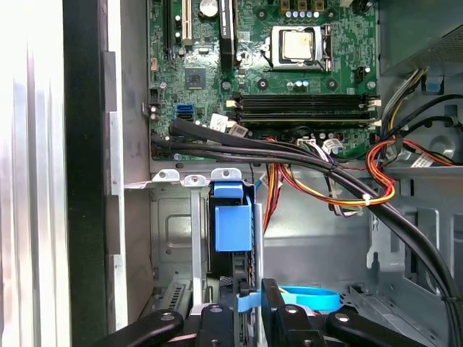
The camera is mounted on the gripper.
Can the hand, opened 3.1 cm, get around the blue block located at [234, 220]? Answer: Yes
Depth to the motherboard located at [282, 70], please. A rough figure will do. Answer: Approx. 30 cm
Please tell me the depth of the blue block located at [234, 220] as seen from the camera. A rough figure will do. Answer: Approx. 16 cm
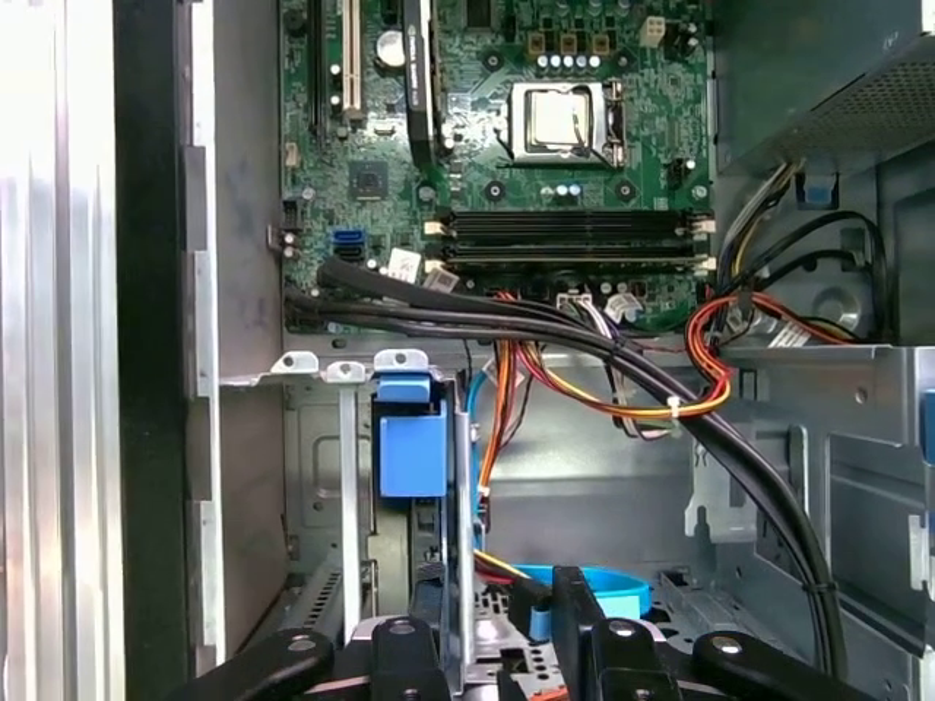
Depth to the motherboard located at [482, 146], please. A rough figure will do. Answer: Approx. 33 cm
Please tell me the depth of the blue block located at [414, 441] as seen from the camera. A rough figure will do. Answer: Approx. 19 cm
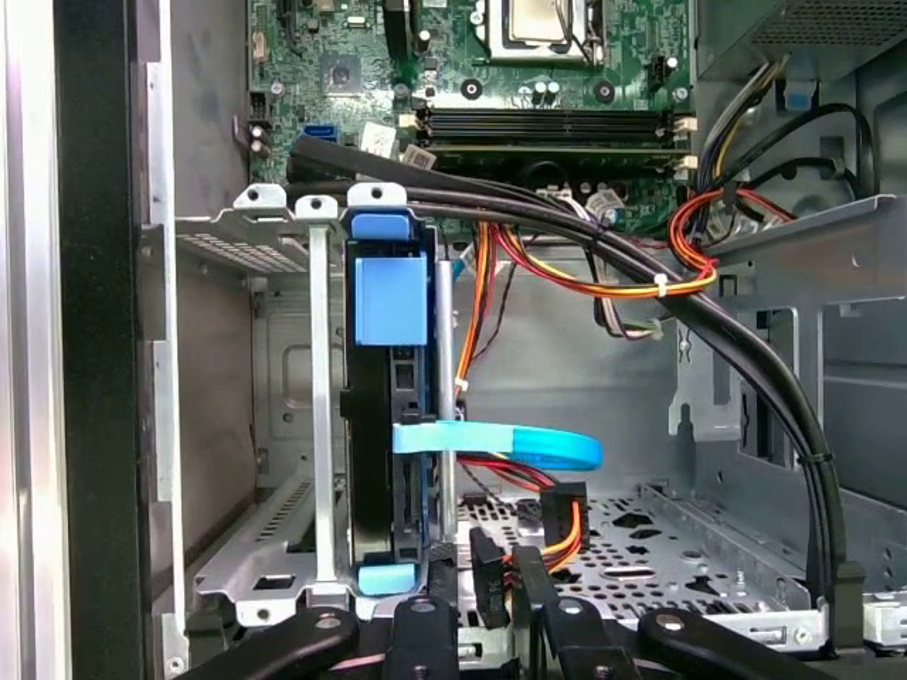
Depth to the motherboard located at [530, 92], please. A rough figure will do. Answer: Approx. 31 cm
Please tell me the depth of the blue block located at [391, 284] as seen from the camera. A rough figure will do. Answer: Approx. 17 cm
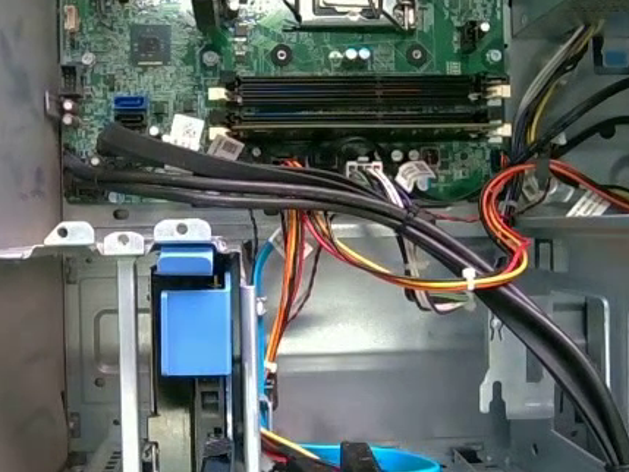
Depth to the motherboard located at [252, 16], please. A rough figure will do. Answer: Approx. 32 cm
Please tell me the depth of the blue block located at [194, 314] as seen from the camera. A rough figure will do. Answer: Approx. 18 cm
